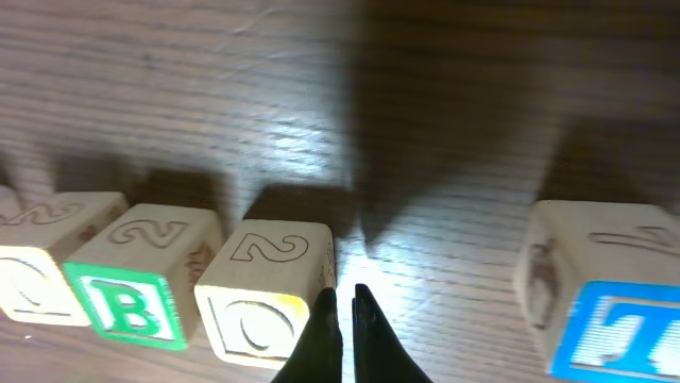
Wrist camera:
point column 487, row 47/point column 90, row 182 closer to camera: point column 487, row 47
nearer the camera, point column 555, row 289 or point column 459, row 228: point column 555, row 289
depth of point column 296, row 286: 8.2cm
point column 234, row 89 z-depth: 9.0cm
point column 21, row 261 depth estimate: 9.1cm
